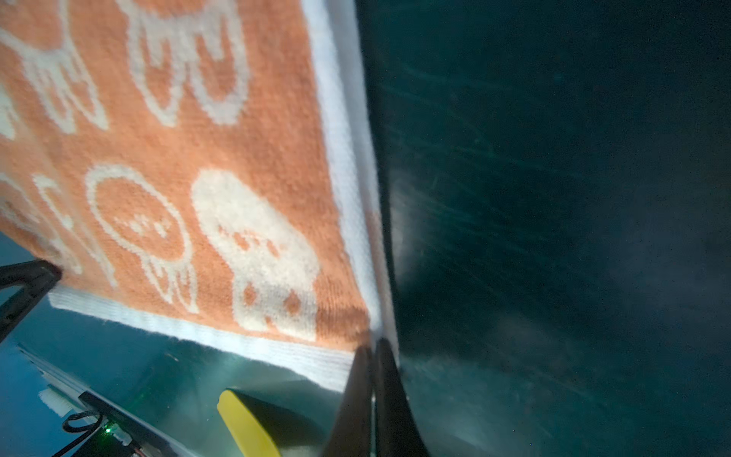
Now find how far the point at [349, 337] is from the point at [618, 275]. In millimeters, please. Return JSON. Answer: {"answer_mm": 77}
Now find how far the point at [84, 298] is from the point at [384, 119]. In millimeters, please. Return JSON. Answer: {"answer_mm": 237}
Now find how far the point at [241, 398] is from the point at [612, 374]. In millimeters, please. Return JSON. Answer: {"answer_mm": 192}
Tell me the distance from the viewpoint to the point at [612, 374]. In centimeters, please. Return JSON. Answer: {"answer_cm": 6.8}
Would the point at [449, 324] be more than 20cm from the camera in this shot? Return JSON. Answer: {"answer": false}
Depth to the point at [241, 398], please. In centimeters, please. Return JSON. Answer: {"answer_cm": 16.7}
